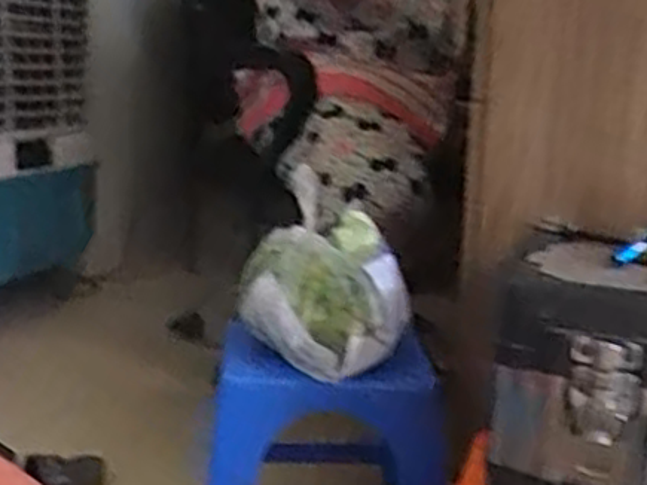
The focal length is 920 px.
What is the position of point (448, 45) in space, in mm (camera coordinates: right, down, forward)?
(216, -340, 1601)

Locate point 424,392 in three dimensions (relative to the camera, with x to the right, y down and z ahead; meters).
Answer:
(0.099, 0.147, 0.908)

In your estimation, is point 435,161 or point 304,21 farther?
point 304,21

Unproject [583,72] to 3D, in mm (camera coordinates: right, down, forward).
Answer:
(296, -194, 1063)

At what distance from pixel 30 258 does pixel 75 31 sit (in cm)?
53.2

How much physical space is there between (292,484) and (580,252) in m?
0.568

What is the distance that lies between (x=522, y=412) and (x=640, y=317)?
4.66 inches

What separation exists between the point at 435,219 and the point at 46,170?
1052mm

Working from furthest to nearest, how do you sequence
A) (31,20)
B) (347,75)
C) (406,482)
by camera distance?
(31,20), (347,75), (406,482)

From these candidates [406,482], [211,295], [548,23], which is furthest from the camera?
[211,295]

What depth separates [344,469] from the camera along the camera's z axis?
1.203 meters

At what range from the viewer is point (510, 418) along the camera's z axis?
75.2cm

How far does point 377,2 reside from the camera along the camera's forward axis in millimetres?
1566

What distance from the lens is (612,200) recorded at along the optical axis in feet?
3.592

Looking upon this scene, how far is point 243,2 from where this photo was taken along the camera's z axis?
2.343 meters

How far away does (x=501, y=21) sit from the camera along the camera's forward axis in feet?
3.869

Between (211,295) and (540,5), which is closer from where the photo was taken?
(540,5)

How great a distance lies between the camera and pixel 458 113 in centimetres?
152.9

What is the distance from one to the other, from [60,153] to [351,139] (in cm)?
93.4

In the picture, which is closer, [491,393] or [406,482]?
[491,393]

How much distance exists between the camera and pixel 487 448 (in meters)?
0.769

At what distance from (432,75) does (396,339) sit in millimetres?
667

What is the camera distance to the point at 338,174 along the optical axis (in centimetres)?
133.0
